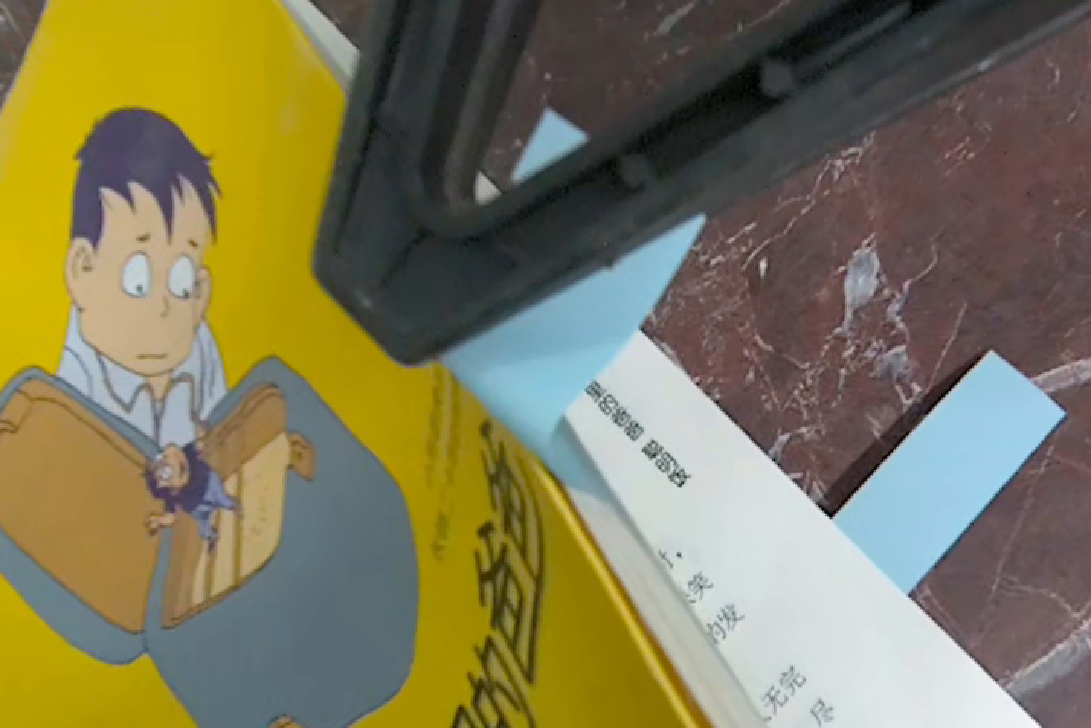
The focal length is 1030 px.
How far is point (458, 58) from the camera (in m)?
0.100
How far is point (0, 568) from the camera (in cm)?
18.8
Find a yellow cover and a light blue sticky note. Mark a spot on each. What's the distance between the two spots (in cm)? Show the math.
Yellow cover: pixel (276, 675), depth ≈ 16.7 cm
Light blue sticky note: pixel (978, 434), depth ≈ 21.1 cm
Gap in the image plane ≈ 13.3 cm
Depth gap = 21.1 − 16.7 = 4.4 cm
Straight-line distance = √(gap in the image plane² + depth gap²) = √(13.3² + 4.4²) = 14.0 cm
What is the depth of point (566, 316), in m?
0.105
